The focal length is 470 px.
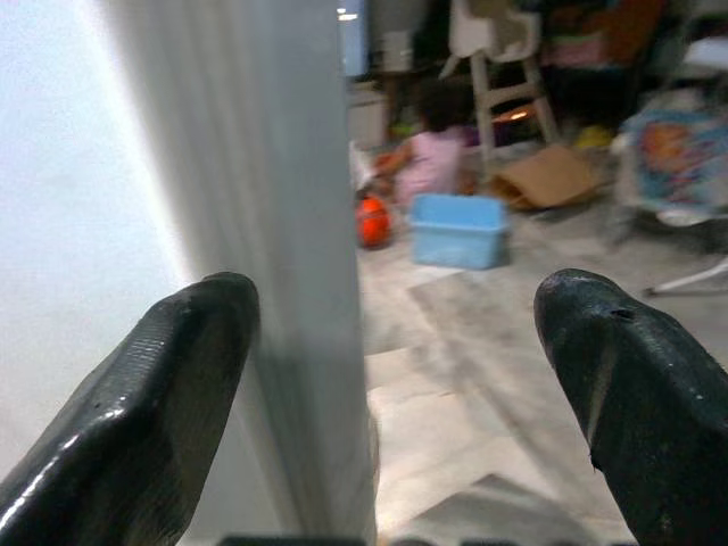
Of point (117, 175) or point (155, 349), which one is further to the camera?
point (117, 175)

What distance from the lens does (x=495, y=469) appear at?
0.924m

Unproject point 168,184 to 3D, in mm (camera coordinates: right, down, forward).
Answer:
(-39, -17, 91)

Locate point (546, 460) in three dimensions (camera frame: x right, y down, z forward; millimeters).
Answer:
(363, 379, 931)

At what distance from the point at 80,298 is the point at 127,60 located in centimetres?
5.5

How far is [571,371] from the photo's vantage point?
0.086 m

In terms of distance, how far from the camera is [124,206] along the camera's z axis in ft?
0.305

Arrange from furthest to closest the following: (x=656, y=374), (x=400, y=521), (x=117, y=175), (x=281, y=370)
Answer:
(x=400, y=521) → (x=281, y=370) → (x=117, y=175) → (x=656, y=374)

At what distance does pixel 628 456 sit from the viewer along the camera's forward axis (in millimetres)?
71

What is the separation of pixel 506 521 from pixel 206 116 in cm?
98.6

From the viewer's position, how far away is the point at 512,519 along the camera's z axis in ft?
2.892

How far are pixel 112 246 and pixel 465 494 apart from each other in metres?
0.952

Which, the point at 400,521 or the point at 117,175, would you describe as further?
the point at 400,521

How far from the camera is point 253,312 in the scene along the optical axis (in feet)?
0.319

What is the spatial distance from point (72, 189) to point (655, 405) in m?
0.109

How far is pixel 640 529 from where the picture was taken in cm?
6.8

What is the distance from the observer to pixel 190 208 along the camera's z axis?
9.4 cm

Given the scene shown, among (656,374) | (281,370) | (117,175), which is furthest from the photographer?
(281,370)

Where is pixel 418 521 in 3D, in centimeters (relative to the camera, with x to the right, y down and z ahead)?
(9.8, 47.5, 88.1)

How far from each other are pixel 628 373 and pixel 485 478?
95.5 cm

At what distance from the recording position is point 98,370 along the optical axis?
2.53 inches

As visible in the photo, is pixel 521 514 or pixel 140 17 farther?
pixel 521 514
